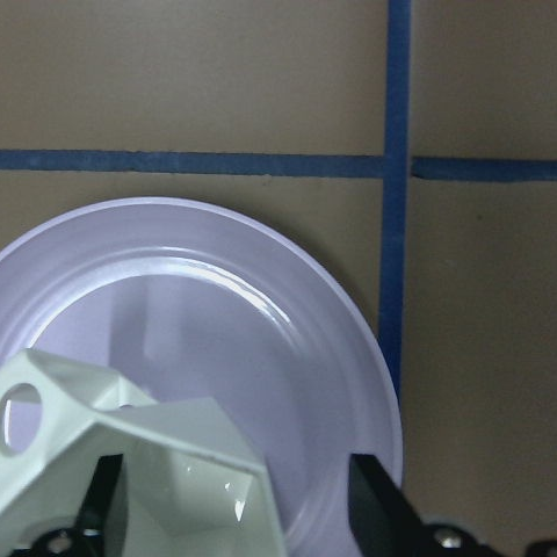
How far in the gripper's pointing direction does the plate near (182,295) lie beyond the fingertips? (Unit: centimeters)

8.2

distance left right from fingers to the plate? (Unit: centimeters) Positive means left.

2.0

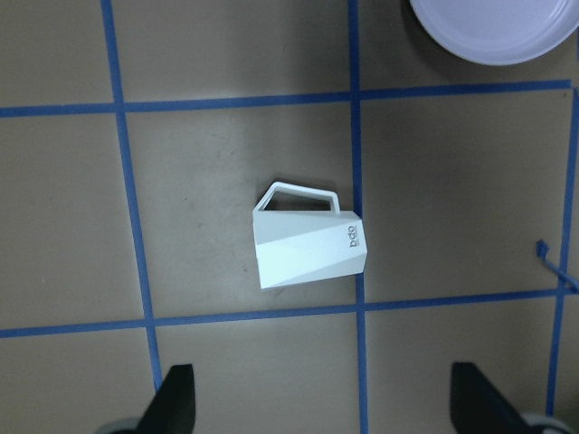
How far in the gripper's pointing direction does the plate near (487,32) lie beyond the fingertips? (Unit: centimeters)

28.2

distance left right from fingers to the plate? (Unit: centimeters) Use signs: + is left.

-18.4

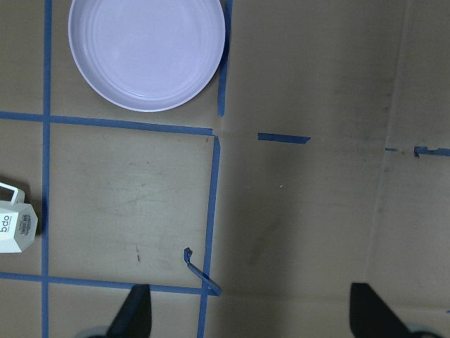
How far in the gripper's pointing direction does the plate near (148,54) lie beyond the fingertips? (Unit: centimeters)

29.6

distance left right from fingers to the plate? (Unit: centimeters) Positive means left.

11.8

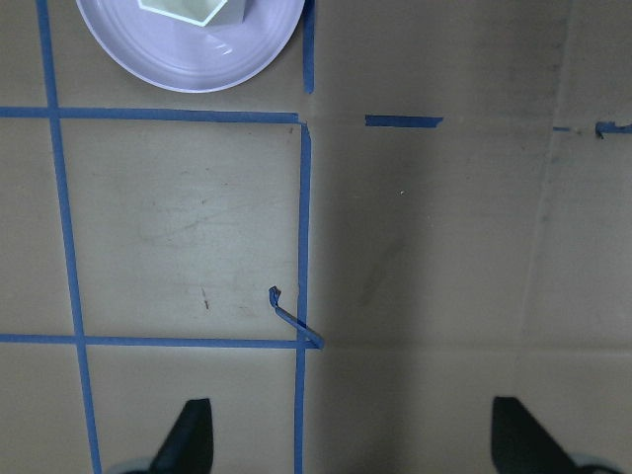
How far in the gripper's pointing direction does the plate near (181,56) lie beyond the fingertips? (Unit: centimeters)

27.4

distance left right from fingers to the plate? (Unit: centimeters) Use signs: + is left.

13.7

